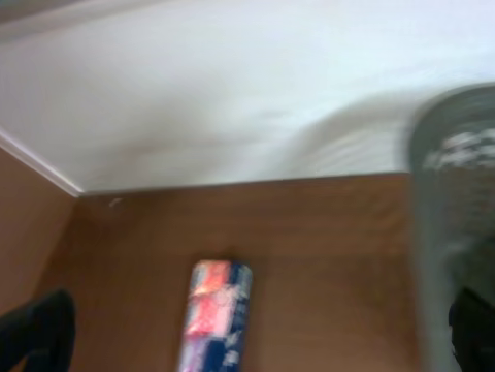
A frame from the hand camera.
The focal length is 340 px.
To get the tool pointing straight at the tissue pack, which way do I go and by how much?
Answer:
I'd say 0.096 m to the left and 0.303 m down.
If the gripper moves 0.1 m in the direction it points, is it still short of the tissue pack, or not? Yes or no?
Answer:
yes
